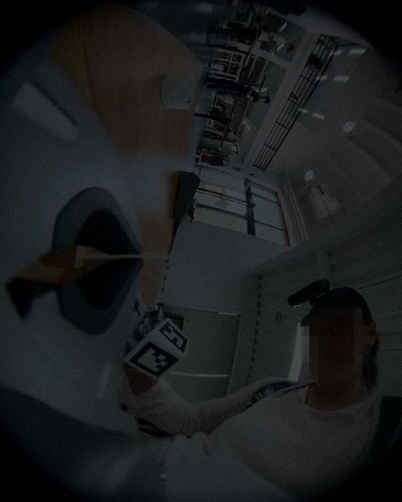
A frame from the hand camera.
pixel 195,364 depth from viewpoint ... 2.31 metres
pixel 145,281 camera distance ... 0.48 metres
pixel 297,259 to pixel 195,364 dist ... 3.27 metres
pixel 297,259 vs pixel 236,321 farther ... pixel 236,321
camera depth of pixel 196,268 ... 3.00 metres
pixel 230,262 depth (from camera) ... 3.18 metres
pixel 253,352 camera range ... 2.33 metres
